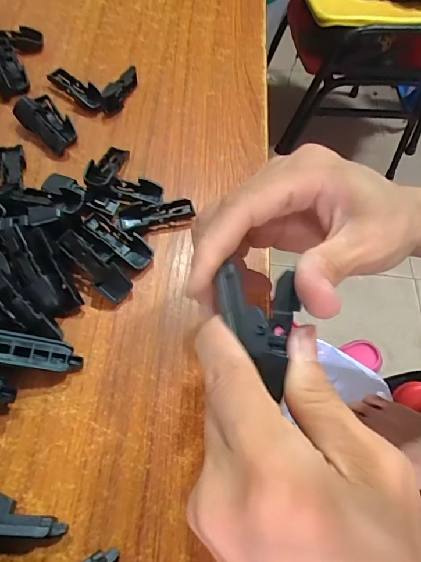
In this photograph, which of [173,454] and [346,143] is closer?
[173,454]

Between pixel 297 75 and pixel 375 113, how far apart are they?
1.474 ft

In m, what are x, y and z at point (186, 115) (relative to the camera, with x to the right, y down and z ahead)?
(-0.019, -0.133, 0.318)

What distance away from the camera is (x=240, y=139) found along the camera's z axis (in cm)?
31.0

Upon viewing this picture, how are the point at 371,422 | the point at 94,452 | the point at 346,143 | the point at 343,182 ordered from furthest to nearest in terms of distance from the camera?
the point at 346,143 > the point at 371,422 > the point at 94,452 > the point at 343,182

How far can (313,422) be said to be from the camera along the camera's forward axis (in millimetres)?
130

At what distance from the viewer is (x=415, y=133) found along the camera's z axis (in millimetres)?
971

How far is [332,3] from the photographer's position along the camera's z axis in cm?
81.9

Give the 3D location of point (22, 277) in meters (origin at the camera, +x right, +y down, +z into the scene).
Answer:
(-0.106, -0.002, 0.223)

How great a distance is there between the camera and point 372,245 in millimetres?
164

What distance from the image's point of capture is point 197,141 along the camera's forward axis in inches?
12.08

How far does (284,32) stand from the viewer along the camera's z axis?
1051mm

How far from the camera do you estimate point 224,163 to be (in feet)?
0.97

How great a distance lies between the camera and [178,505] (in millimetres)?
193

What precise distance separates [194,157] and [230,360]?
0.21 metres

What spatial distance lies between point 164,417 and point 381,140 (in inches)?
48.93

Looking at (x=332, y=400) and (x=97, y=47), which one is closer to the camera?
(x=332, y=400)

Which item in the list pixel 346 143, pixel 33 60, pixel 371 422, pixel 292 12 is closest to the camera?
pixel 33 60

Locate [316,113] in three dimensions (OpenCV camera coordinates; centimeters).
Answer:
(24.1, -38.0, 89.7)

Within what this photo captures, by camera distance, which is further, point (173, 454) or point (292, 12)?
point (292, 12)

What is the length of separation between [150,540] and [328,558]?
119mm

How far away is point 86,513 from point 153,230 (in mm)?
166

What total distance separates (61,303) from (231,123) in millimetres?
197
